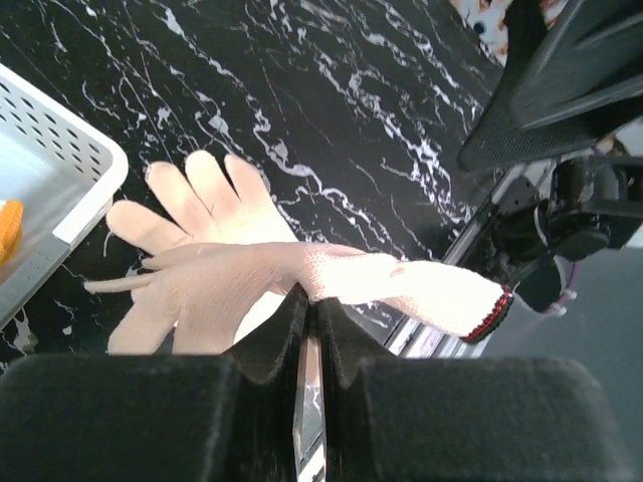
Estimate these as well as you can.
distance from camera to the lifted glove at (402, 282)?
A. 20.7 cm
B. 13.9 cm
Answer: B
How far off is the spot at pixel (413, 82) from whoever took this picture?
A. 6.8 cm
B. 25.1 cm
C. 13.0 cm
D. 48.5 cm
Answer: D
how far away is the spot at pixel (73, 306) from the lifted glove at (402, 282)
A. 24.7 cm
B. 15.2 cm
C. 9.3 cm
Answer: A
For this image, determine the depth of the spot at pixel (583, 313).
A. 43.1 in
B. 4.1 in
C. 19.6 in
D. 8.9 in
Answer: C
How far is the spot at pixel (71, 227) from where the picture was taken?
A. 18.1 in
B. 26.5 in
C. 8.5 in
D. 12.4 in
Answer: C
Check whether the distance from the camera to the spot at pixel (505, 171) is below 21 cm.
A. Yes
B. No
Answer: B
